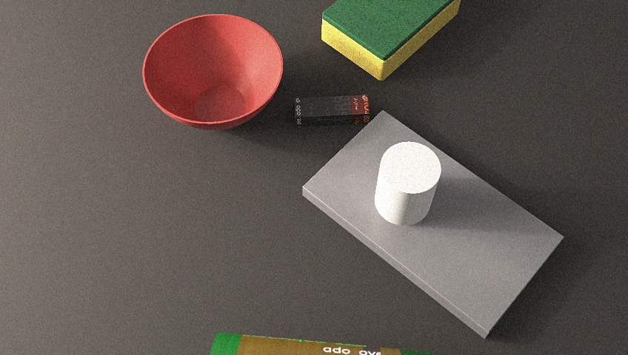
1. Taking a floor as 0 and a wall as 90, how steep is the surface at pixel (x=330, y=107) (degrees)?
about 0°
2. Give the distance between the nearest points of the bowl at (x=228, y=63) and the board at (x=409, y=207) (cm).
about 6 cm
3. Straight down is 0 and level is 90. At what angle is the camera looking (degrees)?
about 30°
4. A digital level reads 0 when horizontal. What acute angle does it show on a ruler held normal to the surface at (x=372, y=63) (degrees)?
about 0°
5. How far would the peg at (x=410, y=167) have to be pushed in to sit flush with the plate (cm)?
about 5 cm
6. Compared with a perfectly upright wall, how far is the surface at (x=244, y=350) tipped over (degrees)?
about 60°
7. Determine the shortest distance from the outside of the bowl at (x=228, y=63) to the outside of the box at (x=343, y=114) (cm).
about 2 cm
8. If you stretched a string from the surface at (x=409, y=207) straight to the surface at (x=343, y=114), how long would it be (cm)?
about 11 cm
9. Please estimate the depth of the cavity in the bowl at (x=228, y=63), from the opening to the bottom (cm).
about 5 cm
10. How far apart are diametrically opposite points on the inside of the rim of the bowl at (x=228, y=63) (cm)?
about 10 cm
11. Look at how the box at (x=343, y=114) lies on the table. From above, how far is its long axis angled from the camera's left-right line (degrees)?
about 4°
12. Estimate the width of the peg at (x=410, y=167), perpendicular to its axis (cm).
about 4 cm
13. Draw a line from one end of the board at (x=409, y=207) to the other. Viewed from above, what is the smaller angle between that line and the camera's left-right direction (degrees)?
about 42°
